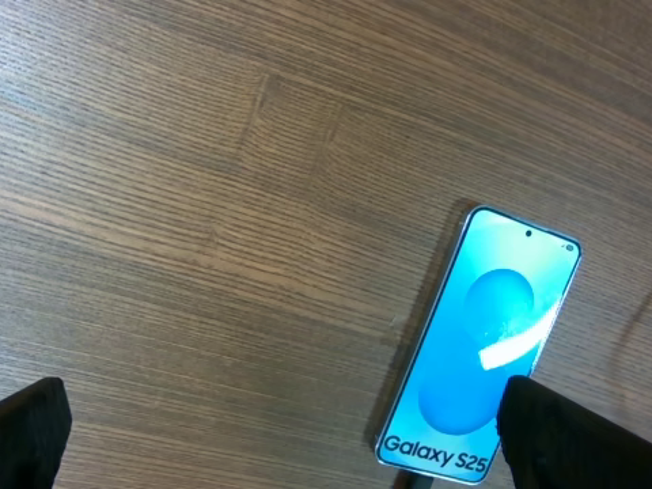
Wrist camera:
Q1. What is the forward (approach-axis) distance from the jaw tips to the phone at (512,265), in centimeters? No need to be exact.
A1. 13 cm

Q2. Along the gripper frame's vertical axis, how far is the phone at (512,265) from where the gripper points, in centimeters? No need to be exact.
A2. down: 4 cm

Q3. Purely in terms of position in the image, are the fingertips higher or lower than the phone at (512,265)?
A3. lower

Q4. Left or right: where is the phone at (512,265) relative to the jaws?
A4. right

